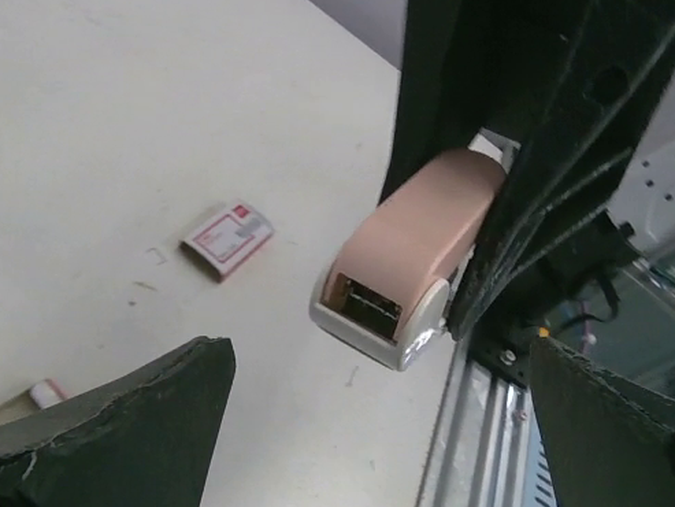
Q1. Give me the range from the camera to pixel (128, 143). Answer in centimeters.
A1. about 42.5 cm

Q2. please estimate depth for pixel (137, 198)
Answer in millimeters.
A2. about 400 mm

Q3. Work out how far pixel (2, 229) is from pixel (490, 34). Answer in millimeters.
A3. about 308 mm

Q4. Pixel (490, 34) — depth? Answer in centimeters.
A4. about 16.6 cm

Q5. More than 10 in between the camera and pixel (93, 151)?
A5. yes

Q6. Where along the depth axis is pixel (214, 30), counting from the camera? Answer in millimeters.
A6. about 565 mm

